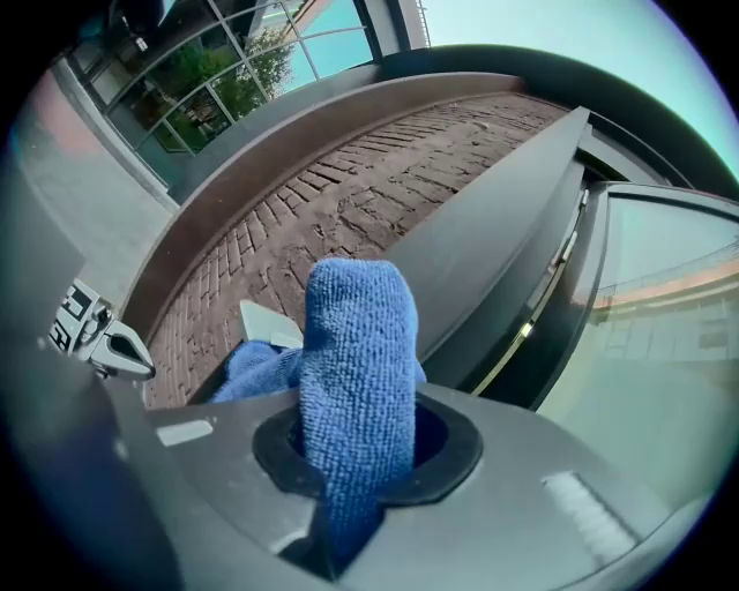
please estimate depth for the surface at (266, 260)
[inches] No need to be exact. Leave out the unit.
19
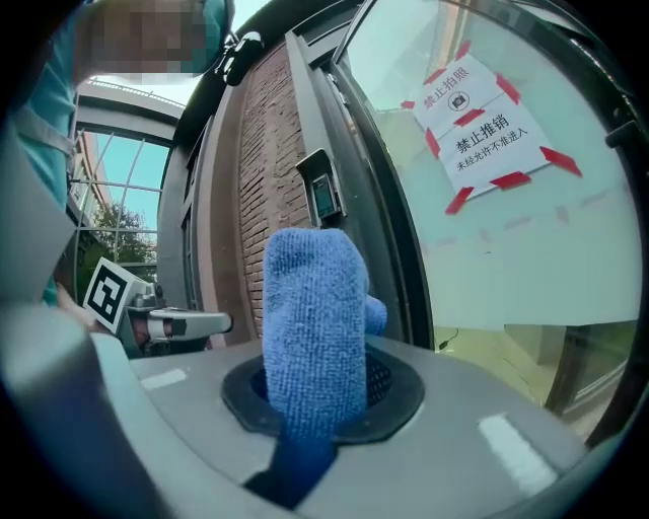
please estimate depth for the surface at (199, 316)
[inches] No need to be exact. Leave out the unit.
6
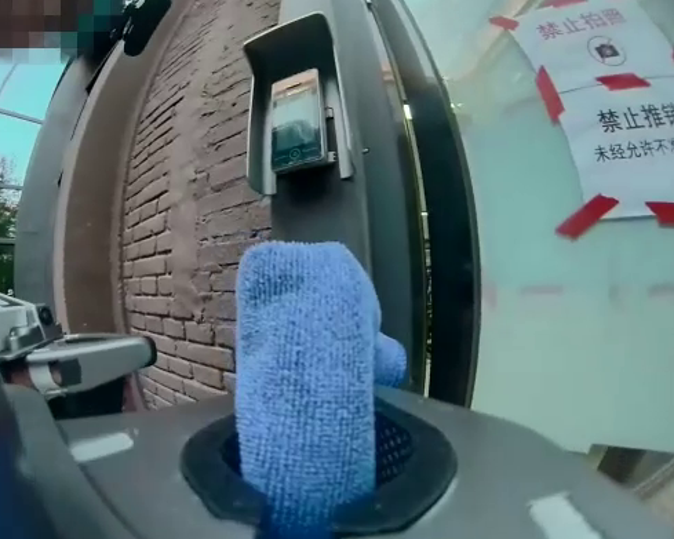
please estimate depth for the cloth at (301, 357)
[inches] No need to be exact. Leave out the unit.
2
